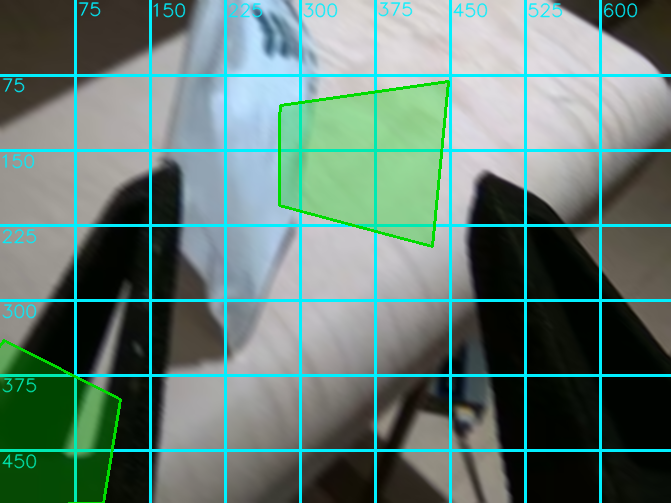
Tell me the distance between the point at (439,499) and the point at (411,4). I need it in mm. Approximately 796 mm.
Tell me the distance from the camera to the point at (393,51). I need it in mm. 485 mm from the camera.
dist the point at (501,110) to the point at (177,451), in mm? Roughly 251 mm.
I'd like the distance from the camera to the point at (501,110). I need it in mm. Depth: 467 mm.
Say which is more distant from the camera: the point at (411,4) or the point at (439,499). It would be the point at (439,499).
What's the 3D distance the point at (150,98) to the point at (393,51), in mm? They're about 138 mm apart.
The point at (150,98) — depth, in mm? The depth is 438 mm.
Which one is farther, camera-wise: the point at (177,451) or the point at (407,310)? I think the point at (407,310).
